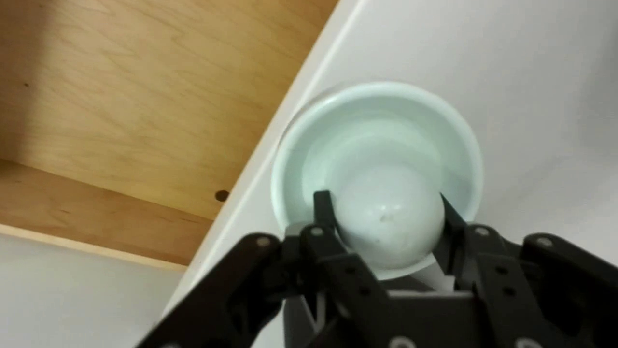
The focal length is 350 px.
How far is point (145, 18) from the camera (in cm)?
34.2
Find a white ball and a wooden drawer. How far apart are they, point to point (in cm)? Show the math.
White ball: at (388, 222), depth ≈ 13.0 cm
Wooden drawer: at (145, 97), depth ≈ 38.2 cm
Offset in the image plane ≈ 23.1 cm
Depth offset = 38.2 - 13.0 = 25.2 cm
Distance = √(offset in the image plane² + depth offset²) = √(23.1² + 25.2²) = 34.2 cm
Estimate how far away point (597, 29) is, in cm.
24.9
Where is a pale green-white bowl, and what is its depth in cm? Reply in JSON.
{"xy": [288, 155], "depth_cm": 16.2}
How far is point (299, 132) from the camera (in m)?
0.158
